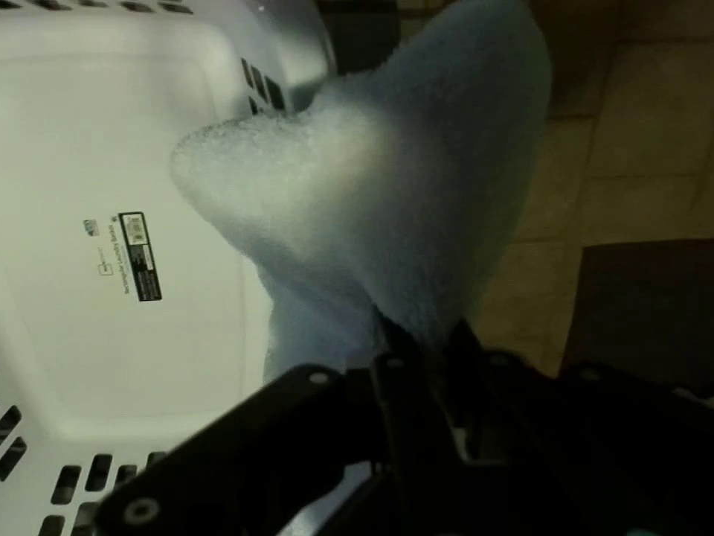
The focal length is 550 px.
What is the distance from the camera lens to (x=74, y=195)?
1.695ft

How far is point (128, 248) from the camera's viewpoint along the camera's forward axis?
55.1 centimetres

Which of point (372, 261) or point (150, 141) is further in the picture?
point (150, 141)

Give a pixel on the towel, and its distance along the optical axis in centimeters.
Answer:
[377,194], 14.9 centimeters

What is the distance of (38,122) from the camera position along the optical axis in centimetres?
47.9

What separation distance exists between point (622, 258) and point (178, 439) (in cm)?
126.6

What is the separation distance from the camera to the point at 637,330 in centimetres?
161.1

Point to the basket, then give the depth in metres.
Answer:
[58,321], 0.577 metres

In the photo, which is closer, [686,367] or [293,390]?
[293,390]

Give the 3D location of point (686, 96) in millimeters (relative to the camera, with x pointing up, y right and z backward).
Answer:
(395, 753, -1312)

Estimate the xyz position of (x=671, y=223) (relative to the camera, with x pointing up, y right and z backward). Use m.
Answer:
(0.115, 0.812, -1.477)

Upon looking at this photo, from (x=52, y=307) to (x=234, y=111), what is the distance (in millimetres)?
295

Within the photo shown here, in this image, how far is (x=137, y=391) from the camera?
0.64 meters

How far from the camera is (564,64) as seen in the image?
1.24 meters

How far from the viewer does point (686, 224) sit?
1486 millimetres

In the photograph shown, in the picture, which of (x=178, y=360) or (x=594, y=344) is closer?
(x=178, y=360)

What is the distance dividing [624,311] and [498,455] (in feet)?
5.33

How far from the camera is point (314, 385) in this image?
11.7cm

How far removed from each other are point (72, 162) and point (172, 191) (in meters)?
0.09
